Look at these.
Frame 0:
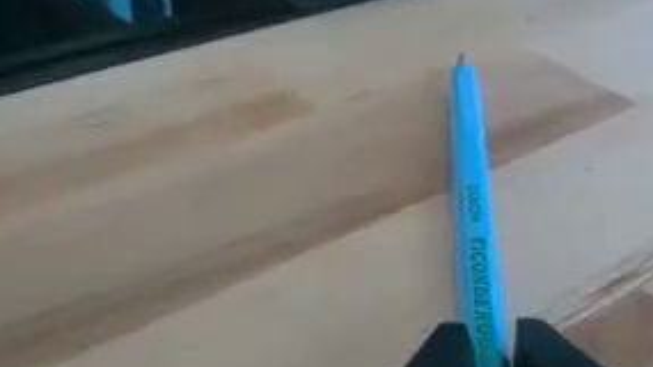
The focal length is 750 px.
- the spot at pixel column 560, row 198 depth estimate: 15.9 cm
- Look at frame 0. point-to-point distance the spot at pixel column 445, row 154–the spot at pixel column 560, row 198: 3.0 cm
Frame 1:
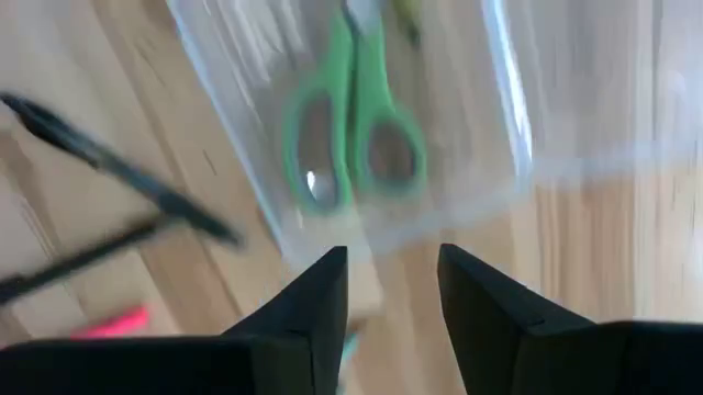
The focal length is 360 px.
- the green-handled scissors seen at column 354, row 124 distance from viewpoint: 18.3 cm
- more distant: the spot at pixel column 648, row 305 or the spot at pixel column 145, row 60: The spot at pixel column 648, row 305
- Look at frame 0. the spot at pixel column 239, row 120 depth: 19.0 cm
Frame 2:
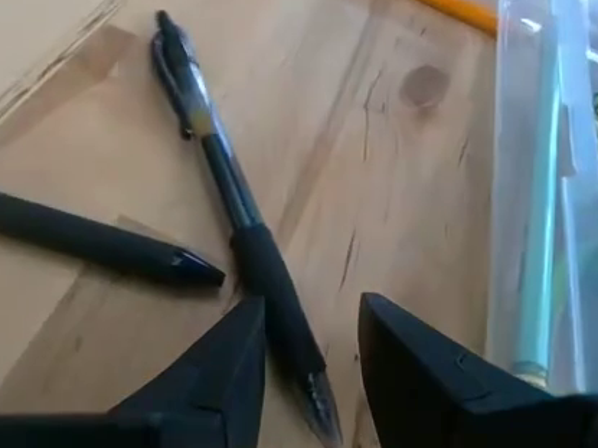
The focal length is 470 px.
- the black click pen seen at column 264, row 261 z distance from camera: 11.8 cm
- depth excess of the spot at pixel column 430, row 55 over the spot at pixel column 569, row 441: 15.2 cm
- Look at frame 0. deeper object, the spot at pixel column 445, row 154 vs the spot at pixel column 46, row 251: The spot at pixel column 445, row 154
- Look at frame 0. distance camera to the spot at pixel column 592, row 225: 15.1 cm
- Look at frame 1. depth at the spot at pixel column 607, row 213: 22.0 cm
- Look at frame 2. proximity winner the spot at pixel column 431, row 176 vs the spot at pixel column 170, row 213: The spot at pixel column 170, row 213
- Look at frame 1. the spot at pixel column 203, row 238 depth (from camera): 20.9 cm
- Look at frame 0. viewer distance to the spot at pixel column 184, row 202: 16.1 cm
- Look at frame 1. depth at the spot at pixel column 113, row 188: 19.7 cm
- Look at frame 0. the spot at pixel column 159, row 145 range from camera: 18.0 cm
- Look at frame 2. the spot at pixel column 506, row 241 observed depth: 14.3 cm
